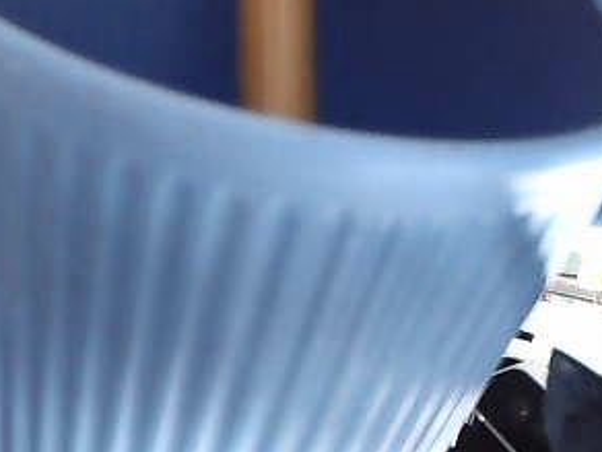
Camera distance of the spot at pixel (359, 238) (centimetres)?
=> approx. 7 cm
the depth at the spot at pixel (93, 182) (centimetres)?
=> approx. 7 cm
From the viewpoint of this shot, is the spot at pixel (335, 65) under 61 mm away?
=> no
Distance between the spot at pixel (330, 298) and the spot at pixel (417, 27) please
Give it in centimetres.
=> approx. 7 cm
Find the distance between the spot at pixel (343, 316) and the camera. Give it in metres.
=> approx. 0.08 m
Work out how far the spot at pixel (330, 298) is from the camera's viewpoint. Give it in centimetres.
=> approx. 8 cm
